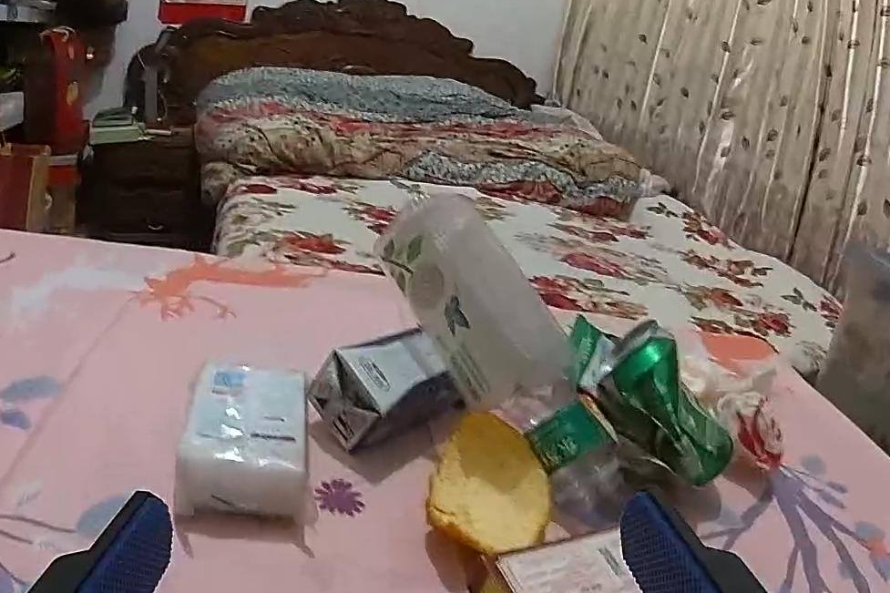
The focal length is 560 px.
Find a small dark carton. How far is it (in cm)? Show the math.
Pixel: (382, 388)
Endpoints: (360, 342), (401, 432)
Size in the image = sqrt((401 - 360)^2 + (432 - 342)^2) = 99 px
True size: about 5.8 cm
Depth = focal length * true size / size in the image = 560 * 5.8 / 99 = 32.8 cm
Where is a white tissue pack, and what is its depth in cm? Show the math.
Pixel: (241, 439)
Endpoints: (180, 437), (308, 448)
Size in the image = sqrt((308 - 180)^2 + (448 - 437)^2) = 128 px
True size: about 6.2 cm
Depth = focal length * true size / size in the image = 560 * 6.2 / 128 = 27.1 cm
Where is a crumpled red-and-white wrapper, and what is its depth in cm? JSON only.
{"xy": [753, 415], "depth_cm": 34.2}
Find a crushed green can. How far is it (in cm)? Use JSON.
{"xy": [666, 412], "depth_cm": 29.9}
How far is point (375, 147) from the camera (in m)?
1.498
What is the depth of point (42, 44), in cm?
142.4
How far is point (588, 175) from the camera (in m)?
1.619
